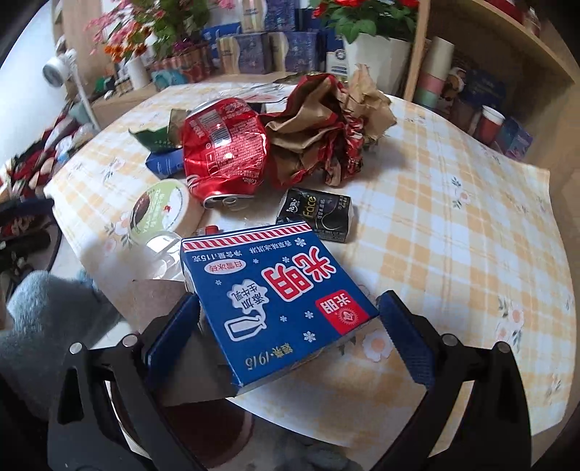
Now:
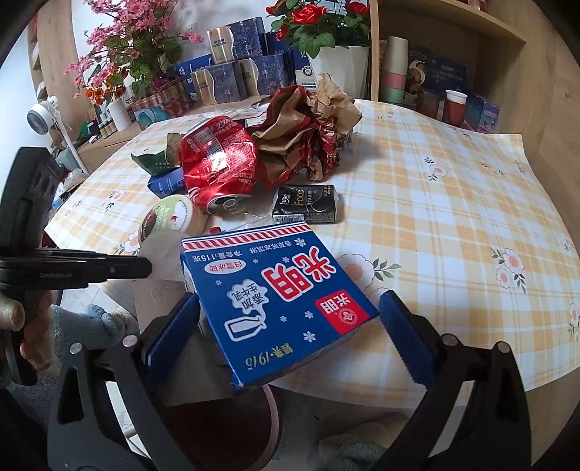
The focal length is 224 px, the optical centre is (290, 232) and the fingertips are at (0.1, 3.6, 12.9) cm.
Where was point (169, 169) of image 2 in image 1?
[170, 148]
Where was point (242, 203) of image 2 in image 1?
[244, 201]
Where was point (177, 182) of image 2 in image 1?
[176, 165]
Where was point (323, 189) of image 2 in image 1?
[338, 200]
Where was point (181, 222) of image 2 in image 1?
[175, 215]
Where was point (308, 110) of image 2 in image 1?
[336, 105]
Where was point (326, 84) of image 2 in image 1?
[362, 78]
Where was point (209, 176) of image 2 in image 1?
[211, 165]
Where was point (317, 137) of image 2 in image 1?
[341, 137]
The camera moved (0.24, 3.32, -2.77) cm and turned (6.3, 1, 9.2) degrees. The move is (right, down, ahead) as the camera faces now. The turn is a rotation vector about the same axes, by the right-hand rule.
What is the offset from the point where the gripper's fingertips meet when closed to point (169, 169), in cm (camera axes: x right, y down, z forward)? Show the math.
Match in image 1: (170, 148)
Lens distortion: noticeable, but triangulation still works here
With the camera's turn undone = (170, 148) rotated by (-6.3, -1, -9.2) degrees = (159, 194)
Shift in y = 194 − 169 = 25 px
Pixels from centre = 194 − 232 = -38 px
Depth = (focal length × move down − pixels from centre × move ahead) / shift = (224 × 3.32 − (-38) × (-2.77)) / 25 = (743.68 − 105.26) / 25 = 638.42 / 25 = 25.5 cm
Right of the camera ≈ -15.7 cm
Down from the camera ≈ -8.4 cm
From the fingertips = (right, down, depth) − fingertips = (-15.7, -8.4, 25.5) − (0.1, 3.6, 12.9) = (-15.8, -12.0, 12.6) cm
Between the fingers? no
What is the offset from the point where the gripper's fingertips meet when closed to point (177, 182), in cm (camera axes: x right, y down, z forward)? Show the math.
Match in image 1: (176, 165)
Lens distortion: noticeable, but triangulation still works here
With the camera's turn undone = (176, 165) rotated by (-6.3, -1, -9.2) degrees = (166, 209)
Shift in y = 209 − 182 = 27 px
Pixels from centre = 209 − 232 = -23 px
Depth = (focal length × move down − pixels from centre × move ahead) / shift = (224 × 3.32 − (-23) × (-2.77)) / 27 = (743.68 − 63.71) / 27 = 679.97 / 27 = 25.2 cm
Right of the camera ≈ -14.2 cm
Down from the camera ≈ -6.3 cm
From the fingertips = (right, down, depth) − fingertips = (-14.2, -6.3, 25.2) − (0.1, 3.6, 12.9) = (-14.3, -9.9, 12.3) cm
Between the fingers? no
